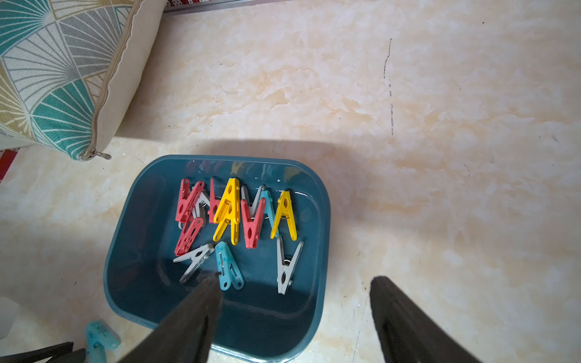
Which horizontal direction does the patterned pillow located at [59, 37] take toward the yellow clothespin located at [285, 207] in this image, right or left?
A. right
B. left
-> A
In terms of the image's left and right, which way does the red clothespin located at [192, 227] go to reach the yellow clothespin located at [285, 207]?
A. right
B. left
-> A
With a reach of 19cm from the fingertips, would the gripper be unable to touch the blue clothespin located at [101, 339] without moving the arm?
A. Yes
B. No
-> A
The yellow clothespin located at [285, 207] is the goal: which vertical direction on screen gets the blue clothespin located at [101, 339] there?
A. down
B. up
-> B
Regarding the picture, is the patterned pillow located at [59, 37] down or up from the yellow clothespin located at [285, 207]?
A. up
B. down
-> A
